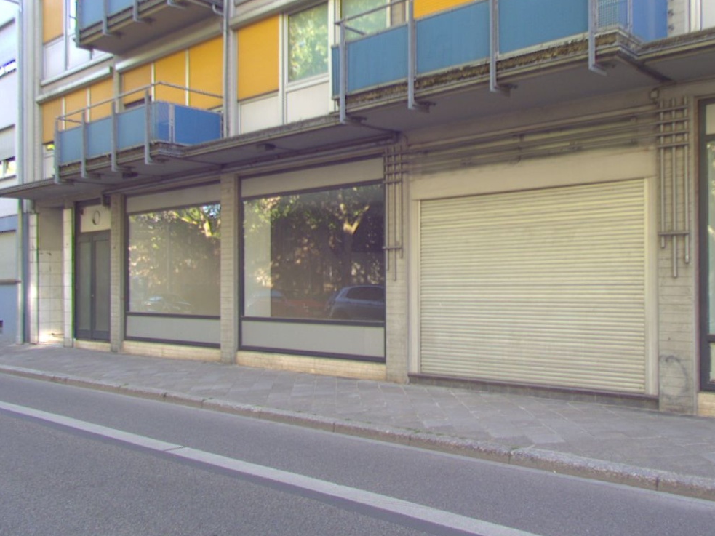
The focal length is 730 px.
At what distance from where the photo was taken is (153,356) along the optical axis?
15026 millimetres

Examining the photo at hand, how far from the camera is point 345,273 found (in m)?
21.0

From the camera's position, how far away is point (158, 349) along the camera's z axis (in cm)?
1486

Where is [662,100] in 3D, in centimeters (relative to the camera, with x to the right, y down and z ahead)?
(339, -180, 798)

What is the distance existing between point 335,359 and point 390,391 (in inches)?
69.1

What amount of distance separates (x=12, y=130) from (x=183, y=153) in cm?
988

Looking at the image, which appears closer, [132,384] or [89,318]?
[132,384]

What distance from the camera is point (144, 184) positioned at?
49.9 ft

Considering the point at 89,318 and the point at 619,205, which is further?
the point at 89,318

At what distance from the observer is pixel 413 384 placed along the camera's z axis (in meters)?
10.3

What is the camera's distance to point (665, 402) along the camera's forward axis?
26.1ft

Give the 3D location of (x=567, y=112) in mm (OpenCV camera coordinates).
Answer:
(2539, -1823, 8713)

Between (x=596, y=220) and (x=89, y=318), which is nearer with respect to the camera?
(x=596, y=220)

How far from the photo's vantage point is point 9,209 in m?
19.7

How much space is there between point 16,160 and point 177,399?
40.1ft

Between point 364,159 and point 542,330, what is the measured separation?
3843 millimetres

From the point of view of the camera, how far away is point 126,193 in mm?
15663

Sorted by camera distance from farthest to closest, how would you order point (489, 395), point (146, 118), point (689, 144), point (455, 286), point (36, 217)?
point (36, 217), point (146, 118), point (455, 286), point (489, 395), point (689, 144)

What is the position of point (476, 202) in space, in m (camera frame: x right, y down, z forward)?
(1.61, -0.86, 9.77)

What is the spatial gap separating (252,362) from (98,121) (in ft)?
17.4

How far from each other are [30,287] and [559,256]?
48.2 feet

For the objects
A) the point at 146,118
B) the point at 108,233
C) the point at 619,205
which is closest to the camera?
the point at 619,205

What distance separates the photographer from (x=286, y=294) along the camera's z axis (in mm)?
19313
